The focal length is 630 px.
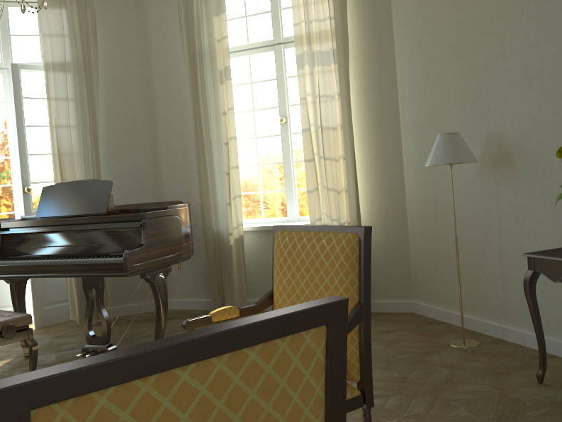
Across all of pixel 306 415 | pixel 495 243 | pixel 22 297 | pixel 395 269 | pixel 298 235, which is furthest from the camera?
pixel 395 269

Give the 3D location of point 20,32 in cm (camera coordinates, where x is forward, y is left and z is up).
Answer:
(655, 275, 189)

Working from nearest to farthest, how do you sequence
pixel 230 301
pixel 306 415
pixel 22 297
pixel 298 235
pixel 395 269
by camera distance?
pixel 306 415, pixel 298 235, pixel 22 297, pixel 395 269, pixel 230 301

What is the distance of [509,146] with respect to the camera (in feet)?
14.7

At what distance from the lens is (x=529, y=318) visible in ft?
14.6

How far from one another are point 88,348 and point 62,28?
3.20 metres

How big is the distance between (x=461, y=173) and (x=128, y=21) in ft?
12.7

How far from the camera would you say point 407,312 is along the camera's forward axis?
19.1ft

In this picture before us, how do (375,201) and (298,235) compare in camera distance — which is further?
(375,201)

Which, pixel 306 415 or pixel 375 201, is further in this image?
pixel 375 201

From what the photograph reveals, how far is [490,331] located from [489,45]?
2.14 m

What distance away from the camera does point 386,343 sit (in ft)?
15.9

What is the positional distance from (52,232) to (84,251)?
0.36 meters

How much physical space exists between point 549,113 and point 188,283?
13.3ft

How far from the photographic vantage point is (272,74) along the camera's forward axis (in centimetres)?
651

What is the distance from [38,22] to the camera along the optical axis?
21.7 feet

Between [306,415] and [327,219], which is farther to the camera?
[327,219]

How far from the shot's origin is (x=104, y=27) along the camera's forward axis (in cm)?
656

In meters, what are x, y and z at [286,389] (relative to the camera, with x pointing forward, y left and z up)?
(1.16, -0.01, -0.32)

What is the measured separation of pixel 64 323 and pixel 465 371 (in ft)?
13.8

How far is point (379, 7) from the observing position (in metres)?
5.71

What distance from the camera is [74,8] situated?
20.6 ft

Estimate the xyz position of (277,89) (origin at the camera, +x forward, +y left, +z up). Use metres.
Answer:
(6.48, 0.04, 1.26)
